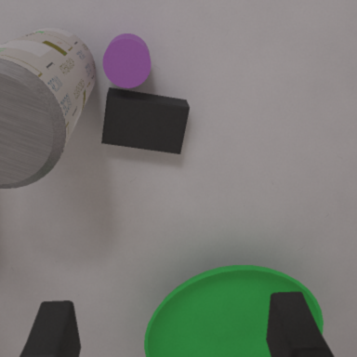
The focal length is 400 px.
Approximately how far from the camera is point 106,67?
24.3 cm

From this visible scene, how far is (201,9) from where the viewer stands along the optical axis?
0.265 meters

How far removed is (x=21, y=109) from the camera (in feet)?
0.491

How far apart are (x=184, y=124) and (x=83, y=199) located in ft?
0.343

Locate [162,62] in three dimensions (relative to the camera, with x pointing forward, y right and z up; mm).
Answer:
(277, -11, 80)

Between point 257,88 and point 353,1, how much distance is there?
8.4 cm

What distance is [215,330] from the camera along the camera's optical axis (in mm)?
382

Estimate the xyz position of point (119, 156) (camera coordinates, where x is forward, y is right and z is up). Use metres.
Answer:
(0.304, -0.045, 0.017)

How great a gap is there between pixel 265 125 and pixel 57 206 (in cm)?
17.2

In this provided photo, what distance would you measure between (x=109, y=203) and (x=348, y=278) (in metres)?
0.230

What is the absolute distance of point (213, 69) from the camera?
0.927 feet

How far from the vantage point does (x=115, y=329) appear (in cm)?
37.6

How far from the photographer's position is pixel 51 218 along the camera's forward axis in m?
0.320

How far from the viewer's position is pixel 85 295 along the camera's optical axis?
1.167ft

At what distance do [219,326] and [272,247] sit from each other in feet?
0.313

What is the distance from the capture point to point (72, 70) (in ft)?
0.645

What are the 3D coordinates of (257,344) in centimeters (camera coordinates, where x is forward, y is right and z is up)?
(39.0, 7.6, -16.0)

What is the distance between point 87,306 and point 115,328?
0.036 m
